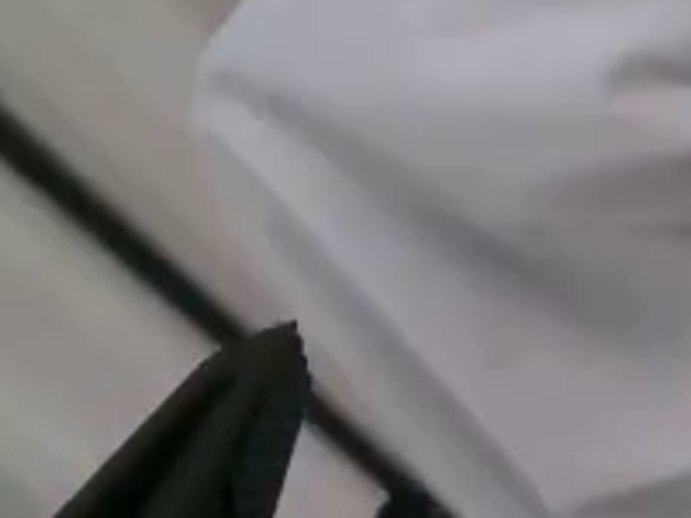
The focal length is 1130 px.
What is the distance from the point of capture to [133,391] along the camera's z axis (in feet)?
4.478

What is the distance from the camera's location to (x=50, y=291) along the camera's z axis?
4.249ft

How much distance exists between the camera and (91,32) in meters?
1.193

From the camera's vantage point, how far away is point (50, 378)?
1347 millimetres

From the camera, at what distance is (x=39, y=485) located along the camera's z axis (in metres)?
1.413

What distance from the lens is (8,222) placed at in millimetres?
1249
